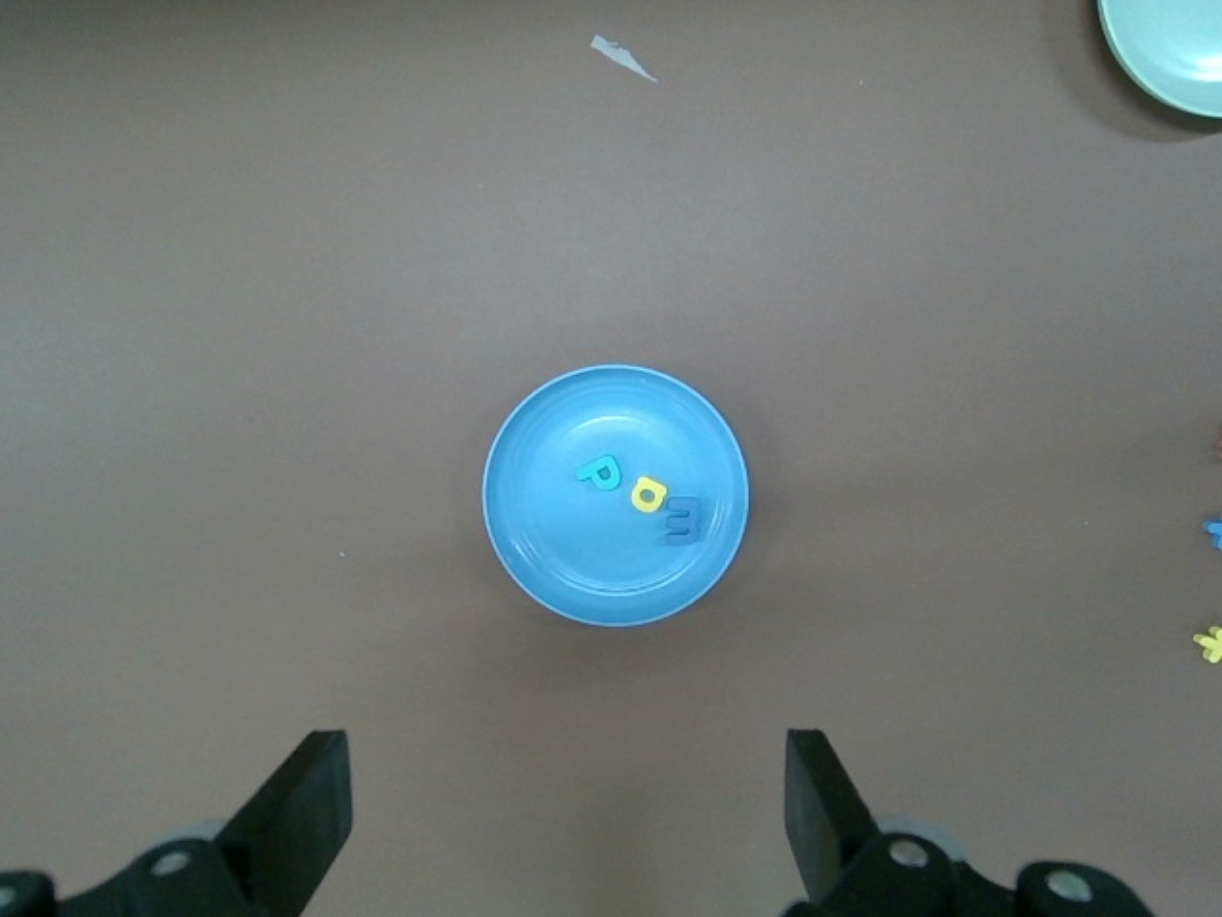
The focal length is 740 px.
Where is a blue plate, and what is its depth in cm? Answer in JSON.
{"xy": [569, 558], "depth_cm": 57.3}
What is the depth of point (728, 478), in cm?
55.4
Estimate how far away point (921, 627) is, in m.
0.583
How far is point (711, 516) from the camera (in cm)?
56.3
